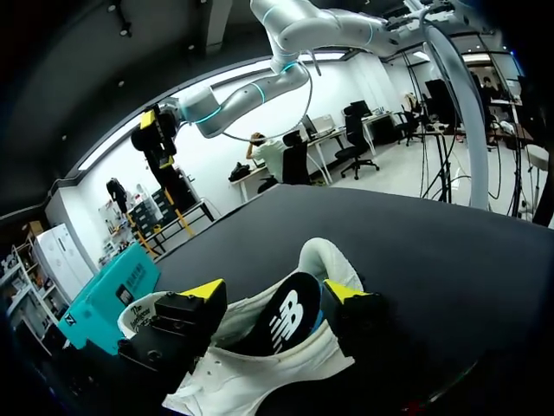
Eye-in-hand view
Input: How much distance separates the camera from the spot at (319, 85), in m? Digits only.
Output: 3.23
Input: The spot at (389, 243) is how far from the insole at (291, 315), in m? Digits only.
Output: 0.20
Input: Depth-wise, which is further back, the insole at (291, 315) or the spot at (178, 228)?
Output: spot at (178, 228)
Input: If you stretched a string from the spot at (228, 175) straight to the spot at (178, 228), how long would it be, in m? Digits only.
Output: 1.26
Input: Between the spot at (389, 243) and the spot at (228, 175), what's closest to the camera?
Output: spot at (389, 243)
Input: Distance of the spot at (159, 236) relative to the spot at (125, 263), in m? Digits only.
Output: 2.84
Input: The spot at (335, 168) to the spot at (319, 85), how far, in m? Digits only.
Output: 1.93
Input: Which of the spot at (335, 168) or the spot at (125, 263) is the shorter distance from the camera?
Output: spot at (125, 263)
